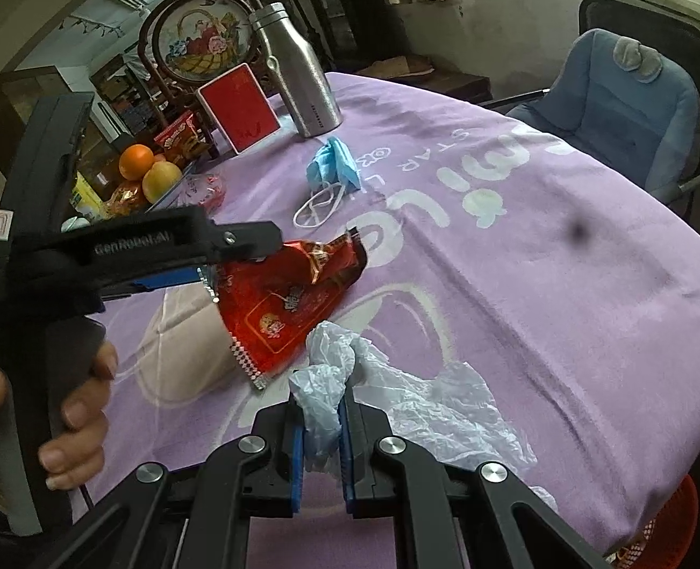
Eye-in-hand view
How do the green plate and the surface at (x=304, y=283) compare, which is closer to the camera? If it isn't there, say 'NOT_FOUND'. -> NOT_FOUND
So how far away from us is the steel bottle in this picture? If it isn't there, say 'NOT_FOUND'. -> About 15.0 in.
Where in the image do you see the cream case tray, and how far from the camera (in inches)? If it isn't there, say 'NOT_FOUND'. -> NOT_FOUND
Point to the red card box, then give the depth in inches. If it isn't there, say 'NOT_FOUND'. -> (x=241, y=107), 19.1 in
